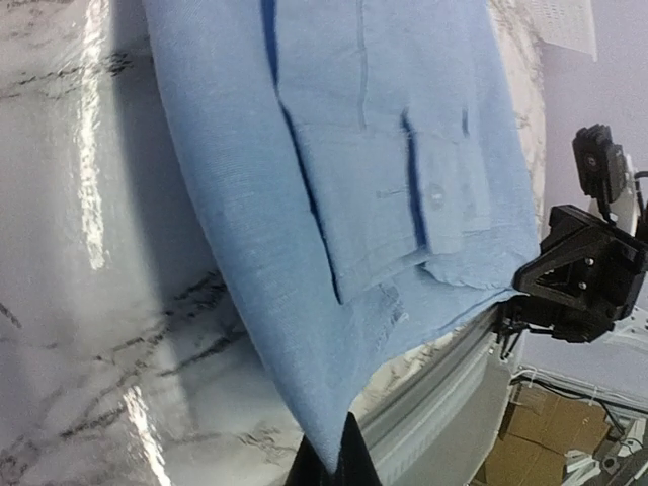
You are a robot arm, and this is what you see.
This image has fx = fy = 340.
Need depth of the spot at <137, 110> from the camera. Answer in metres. around 0.079m
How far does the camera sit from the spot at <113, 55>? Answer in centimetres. around 7.0cm
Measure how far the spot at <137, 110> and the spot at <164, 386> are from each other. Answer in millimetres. around 86mm
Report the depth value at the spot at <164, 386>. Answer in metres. around 0.098m
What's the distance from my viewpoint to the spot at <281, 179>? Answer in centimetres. around 10.1cm
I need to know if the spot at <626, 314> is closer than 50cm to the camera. yes
